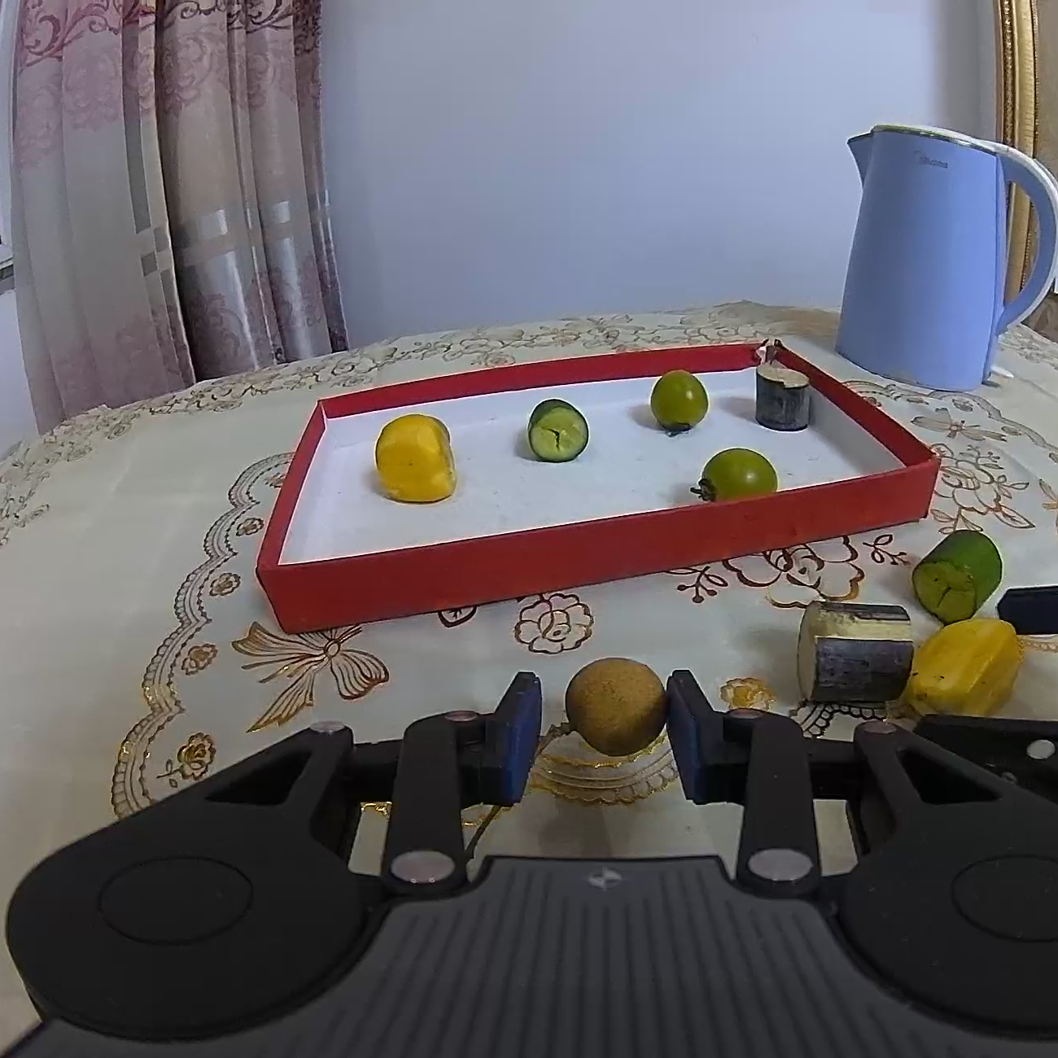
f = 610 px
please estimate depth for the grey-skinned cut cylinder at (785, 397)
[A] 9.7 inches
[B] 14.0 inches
B
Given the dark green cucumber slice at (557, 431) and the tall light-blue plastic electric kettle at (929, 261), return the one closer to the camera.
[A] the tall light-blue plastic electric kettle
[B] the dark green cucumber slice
B
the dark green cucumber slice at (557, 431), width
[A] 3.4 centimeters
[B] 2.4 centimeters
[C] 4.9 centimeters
A
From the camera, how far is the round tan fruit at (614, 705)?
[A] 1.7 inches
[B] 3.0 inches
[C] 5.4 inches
C
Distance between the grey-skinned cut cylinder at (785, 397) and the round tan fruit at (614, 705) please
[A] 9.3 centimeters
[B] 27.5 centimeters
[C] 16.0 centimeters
B
